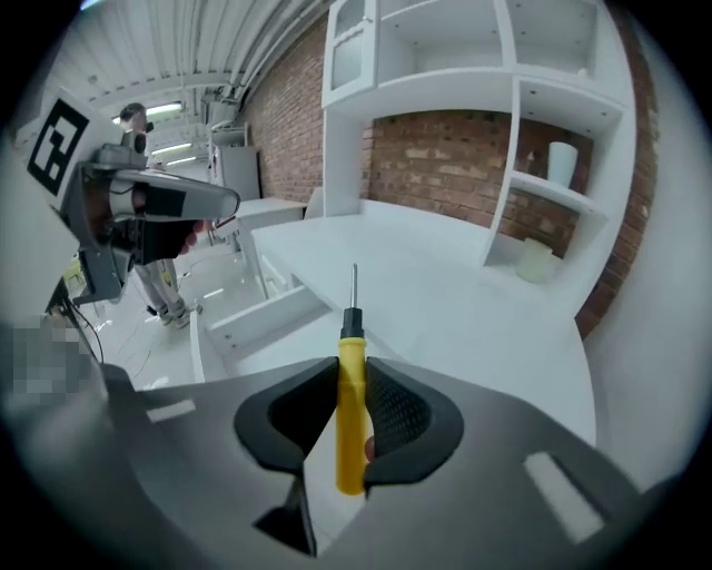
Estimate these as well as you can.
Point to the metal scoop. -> metal scoop not found
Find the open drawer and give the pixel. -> (264,315)
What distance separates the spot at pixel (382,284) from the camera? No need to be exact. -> 31 centimeters
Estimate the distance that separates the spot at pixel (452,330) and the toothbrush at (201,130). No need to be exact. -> no toothbrush visible
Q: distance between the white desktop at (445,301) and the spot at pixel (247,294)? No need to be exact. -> 174 centimeters
